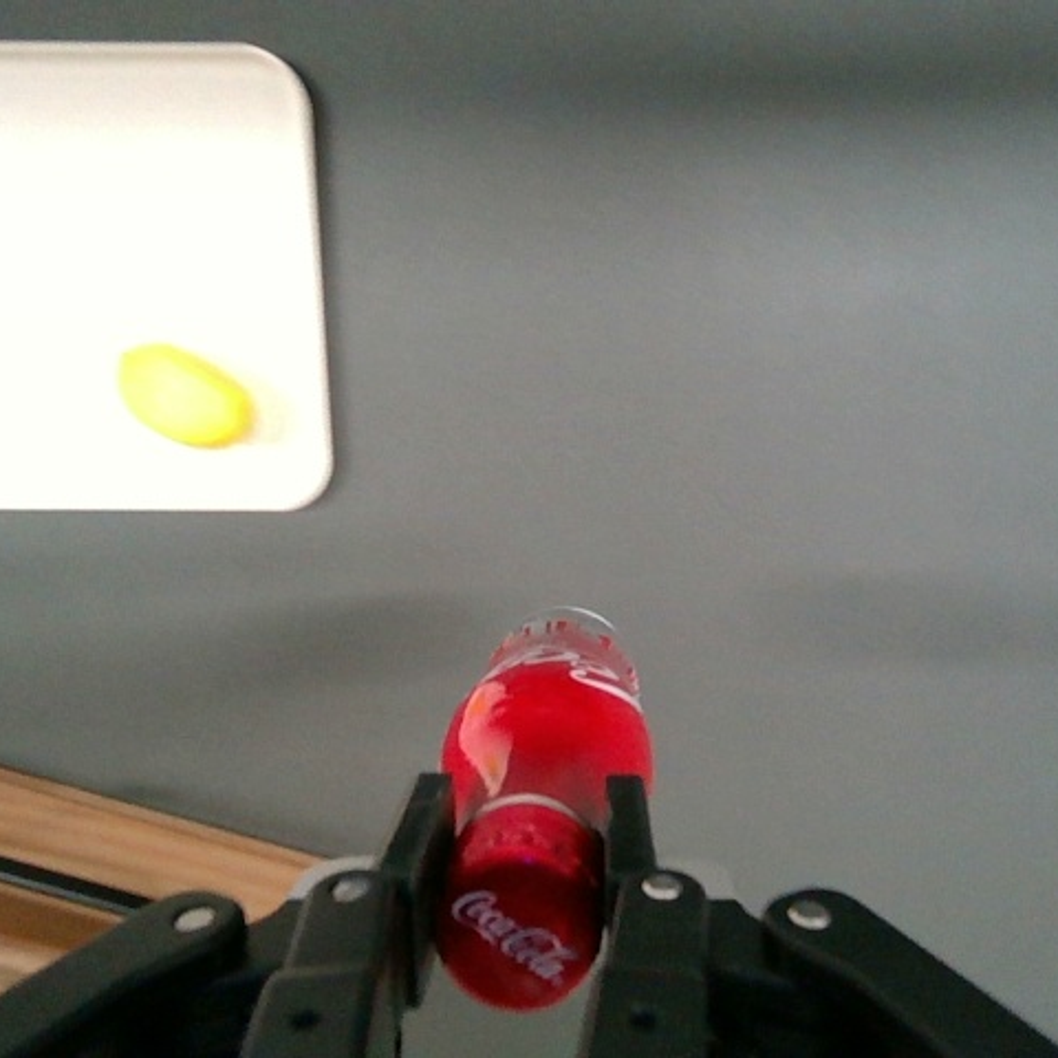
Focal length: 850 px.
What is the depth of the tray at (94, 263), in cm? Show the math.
True span ≈ 26.8 cm
Endpoints: (94, 45), (94, 510)
Span in the image = 510 - 45 = 465 px
Depth = focal length * true span / span in the image = 850 * 26.8 / 465 = 49.0 cm
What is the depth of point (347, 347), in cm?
51.1
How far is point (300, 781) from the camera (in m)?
0.58
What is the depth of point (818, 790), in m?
0.58
